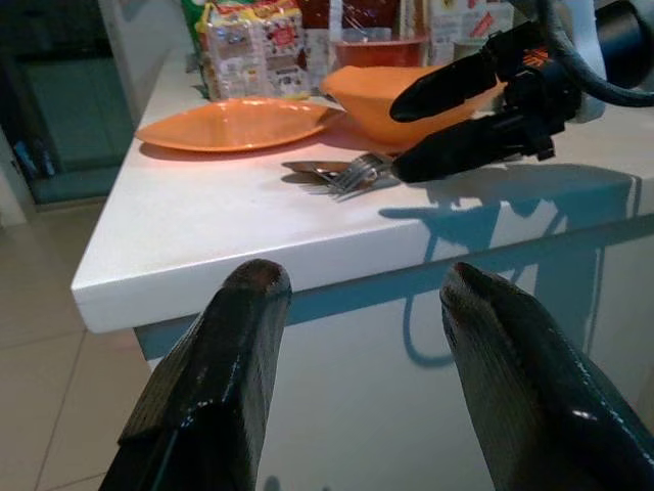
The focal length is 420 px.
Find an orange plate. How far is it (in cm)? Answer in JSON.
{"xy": [250, 123], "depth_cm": 51.4}
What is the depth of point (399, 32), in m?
0.601
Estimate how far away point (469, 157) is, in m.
0.233
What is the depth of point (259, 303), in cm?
7.7
